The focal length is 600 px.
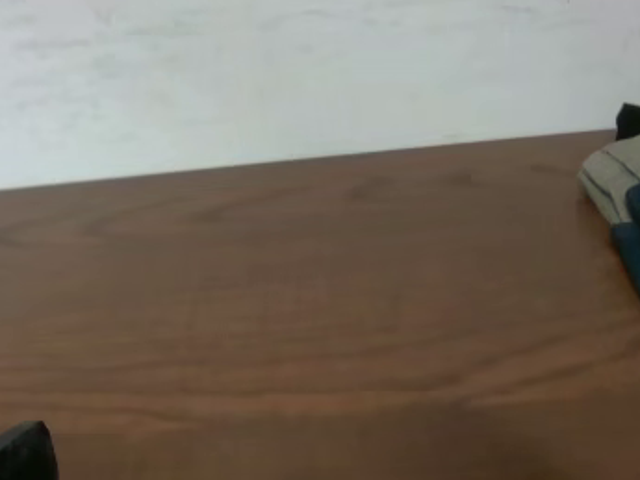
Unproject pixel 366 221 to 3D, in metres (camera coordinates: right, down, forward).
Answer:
(0.038, -0.015, 0.485)

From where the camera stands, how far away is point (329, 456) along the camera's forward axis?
293mm

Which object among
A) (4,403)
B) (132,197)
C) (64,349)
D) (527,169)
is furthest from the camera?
(132,197)

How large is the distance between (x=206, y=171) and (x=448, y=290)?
30.9 cm

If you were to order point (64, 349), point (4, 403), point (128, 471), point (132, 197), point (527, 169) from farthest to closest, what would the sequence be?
point (132, 197)
point (527, 169)
point (64, 349)
point (4, 403)
point (128, 471)

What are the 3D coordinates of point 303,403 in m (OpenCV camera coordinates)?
(-0.009, 0.088, 0.326)

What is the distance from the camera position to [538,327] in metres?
0.351

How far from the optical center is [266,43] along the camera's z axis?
54.1cm

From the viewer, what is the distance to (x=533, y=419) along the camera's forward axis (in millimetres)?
294

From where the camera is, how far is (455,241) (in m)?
0.440

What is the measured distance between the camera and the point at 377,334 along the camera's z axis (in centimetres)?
36.5

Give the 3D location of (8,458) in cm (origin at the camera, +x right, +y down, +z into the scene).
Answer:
(-4.3, 3.0, 8.5)

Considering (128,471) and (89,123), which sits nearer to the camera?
(128,471)

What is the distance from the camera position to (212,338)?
1.259 ft

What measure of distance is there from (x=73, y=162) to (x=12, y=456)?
57.4 centimetres

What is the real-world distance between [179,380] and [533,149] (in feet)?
1.260

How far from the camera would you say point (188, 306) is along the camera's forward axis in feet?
1.367

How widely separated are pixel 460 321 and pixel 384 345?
50mm

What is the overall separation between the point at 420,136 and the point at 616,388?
1.100ft

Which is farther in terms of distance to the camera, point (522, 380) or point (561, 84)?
point (561, 84)

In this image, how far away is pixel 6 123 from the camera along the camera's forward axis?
23.35 inches

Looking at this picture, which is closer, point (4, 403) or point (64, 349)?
point (4, 403)

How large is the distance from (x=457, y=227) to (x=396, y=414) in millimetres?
190
